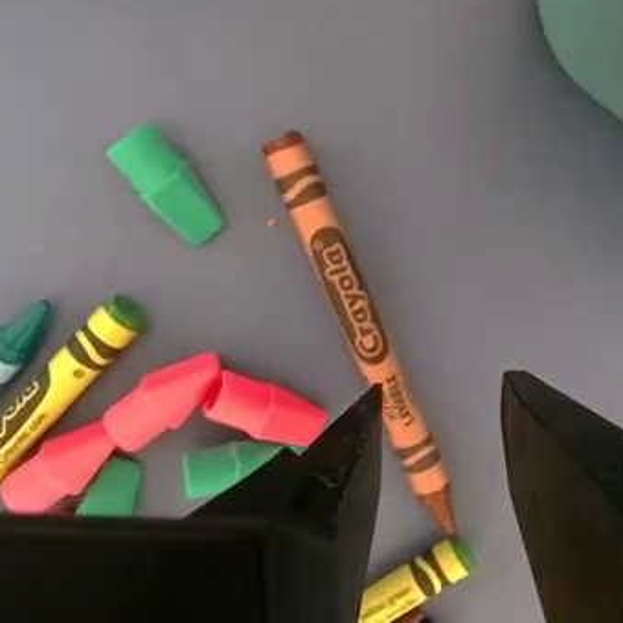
To crop this photo so the green eraser cap seen at (149, 162) is cut out but the brown crayon seen at (291, 166) stays in, which side should be trimmed: right or left? Answer: left
Suppose a detector swapped the horizontal pixel positions of the yellow crayon seen at (113, 328) and the brown crayon seen at (291, 166), with x growing rightward. Would the x-value it gives the yellow crayon seen at (113, 328) be too small or too large? Answer: too large
